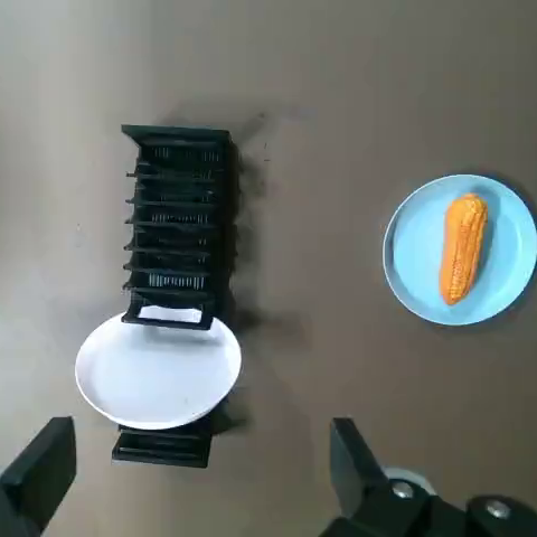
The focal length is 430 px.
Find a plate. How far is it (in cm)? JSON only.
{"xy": [413, 241], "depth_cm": 54.3}
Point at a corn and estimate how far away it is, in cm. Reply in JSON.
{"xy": [465, 218], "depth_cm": 49.6}
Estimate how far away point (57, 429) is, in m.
0.130
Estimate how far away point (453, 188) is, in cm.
52.8
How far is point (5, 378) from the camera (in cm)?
61.2
